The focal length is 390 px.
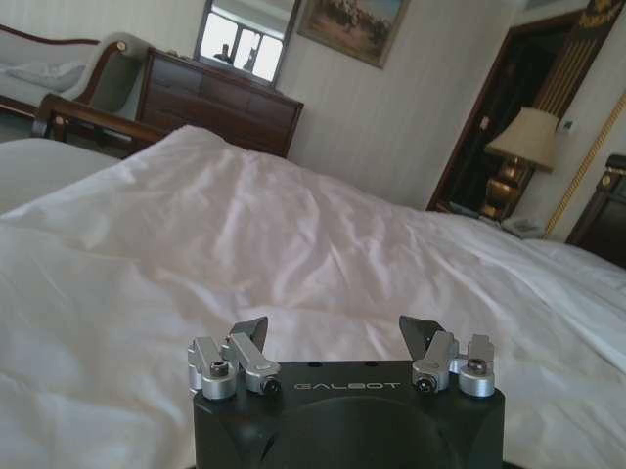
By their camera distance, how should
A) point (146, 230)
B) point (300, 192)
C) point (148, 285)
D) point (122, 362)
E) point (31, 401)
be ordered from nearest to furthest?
point (31, 401) → point (122, 362) → point (148, 285) → point (146, 230) → point (300, 192)

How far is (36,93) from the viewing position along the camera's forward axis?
95.31 inches

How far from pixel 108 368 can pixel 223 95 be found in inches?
110.96

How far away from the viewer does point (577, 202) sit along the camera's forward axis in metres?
2.225

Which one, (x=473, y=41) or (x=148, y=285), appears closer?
(x=148, y=285)

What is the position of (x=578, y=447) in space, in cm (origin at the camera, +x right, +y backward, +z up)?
(31.3, -45.4, -24.7)

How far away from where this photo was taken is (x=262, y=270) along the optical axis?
1.968 feet

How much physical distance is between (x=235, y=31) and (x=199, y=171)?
2619 mm

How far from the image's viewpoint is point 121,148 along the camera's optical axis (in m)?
3.228

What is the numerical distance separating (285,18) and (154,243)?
313.5 cm

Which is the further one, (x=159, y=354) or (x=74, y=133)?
(x=74, y=133)

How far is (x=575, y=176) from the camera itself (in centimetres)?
228.4

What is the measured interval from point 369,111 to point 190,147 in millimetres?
2627

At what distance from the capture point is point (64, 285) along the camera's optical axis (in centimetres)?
35.1

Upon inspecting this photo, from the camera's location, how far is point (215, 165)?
1089mm

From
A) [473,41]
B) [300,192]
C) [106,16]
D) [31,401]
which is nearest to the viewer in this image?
[31,401]

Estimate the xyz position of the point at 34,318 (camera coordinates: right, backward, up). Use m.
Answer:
(-0.223, -0.305, -0.063)

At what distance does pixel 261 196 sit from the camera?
922 mm

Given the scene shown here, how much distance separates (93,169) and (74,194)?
837 mm

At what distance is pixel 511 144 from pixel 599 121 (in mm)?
479

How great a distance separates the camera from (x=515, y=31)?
127.44 inches

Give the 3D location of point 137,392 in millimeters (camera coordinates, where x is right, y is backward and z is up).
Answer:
(-140, -303, -121)
